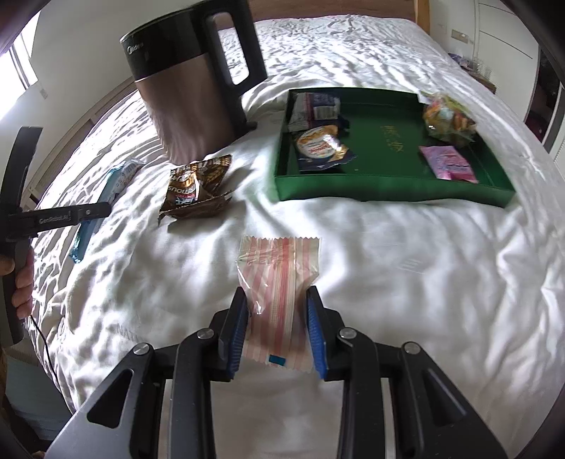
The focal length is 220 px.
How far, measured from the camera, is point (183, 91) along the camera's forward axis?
0.217m

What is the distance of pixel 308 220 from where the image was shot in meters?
0.190

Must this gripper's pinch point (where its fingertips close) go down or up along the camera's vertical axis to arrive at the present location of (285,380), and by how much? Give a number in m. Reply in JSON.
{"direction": "down", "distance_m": 0.062}

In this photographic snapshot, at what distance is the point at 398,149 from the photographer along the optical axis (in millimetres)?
227

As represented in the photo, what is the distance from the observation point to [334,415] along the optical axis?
0.343ft

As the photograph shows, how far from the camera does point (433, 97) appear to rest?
0.710 ft

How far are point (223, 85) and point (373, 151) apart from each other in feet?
0.711

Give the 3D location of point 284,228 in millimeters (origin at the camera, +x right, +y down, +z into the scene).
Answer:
(8, -7, 193)

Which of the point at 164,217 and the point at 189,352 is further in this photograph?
the point at 164,217

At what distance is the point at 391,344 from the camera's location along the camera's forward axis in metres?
0.123

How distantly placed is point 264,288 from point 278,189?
12.2 cm

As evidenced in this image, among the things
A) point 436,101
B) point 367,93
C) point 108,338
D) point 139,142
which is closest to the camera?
point 108,338

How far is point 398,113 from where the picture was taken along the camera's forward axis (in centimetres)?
26.7

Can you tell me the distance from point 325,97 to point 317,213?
0.201 metres

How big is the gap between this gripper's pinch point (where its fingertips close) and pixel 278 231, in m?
0.077

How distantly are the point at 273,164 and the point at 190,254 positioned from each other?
0.439 ft

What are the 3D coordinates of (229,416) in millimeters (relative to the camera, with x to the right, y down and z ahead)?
(-33, 129, 115)

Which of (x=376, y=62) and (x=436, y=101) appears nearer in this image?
(x=436, y=101)

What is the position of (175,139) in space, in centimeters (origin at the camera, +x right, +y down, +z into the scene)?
(-15.2, -14.7, 28.3)

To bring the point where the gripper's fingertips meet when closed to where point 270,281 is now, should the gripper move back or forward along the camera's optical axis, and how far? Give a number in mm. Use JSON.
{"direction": "back", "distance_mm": 23}

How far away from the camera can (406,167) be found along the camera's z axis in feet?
0.691

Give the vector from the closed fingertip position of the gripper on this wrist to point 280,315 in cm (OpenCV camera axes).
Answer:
(0.1, 0.1, -3.1)

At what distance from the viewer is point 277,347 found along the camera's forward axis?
0.097 meters

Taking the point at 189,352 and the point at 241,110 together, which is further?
the point at 241,110

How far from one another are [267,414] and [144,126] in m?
0.617

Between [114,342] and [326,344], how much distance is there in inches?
8.75

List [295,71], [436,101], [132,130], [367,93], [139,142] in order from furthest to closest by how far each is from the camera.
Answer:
[132,130] → [295,71] → [139,142] → [367,93] → [436,101]
